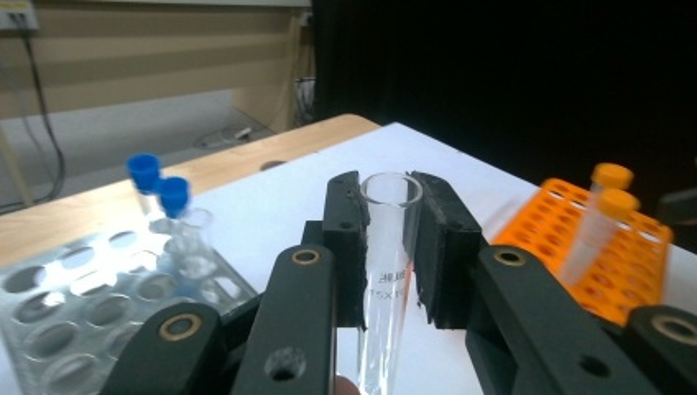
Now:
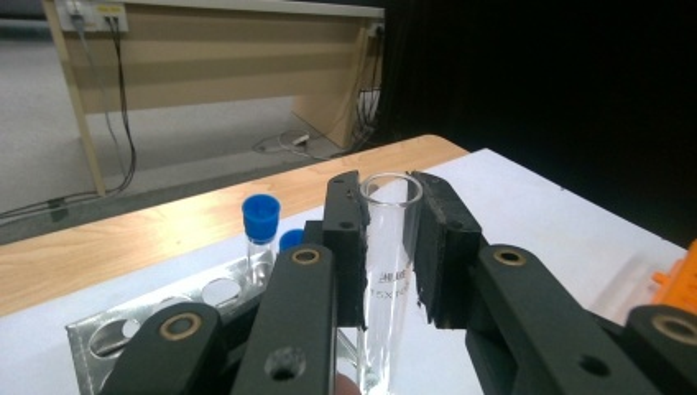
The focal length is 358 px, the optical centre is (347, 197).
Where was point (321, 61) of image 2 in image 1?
[254, 52]
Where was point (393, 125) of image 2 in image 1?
[330, 112]
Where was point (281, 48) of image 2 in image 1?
[211, 41]
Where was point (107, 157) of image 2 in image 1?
[31, 165]
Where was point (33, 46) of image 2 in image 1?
out of view
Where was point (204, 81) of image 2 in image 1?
[132, 78]
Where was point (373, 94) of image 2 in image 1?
[310, 84]
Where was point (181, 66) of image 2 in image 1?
[105, 64]
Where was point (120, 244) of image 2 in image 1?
[39, 230]
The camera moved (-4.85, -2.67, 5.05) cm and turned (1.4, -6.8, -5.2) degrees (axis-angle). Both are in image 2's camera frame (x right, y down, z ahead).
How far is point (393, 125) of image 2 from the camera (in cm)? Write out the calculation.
Match in image 1: (330, 112)
Lens distortion: small
Corrected for the turn = (330, 112) rotated by (-1.4, 6.8, 5.2) degrees = (380, 122)
Parallax in x = 380 - 393 = -13 px
Pixels from centre = 380 - 347 = 33 px
Depth = (focal length · move right - pixels from centre · move ahead) / parallax = (358 · (-4.85) - 33 · 5.05) / (-13) = (-1736.3 - 166.65) / (-13) = -1902.95 / (-13) = 146.4 cm
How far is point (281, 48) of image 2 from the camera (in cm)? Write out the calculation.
Match in image 1: (211, 41)
Lens distortion: small
Corrected for the turn = (211, 41) rotated by (-1.4, 6.8, 5.2) degrees = (272, 47)
Parallax in x = 272 - 281 = -9 px, too small to triangulate
Depth by eye ≈ 151.4 cm
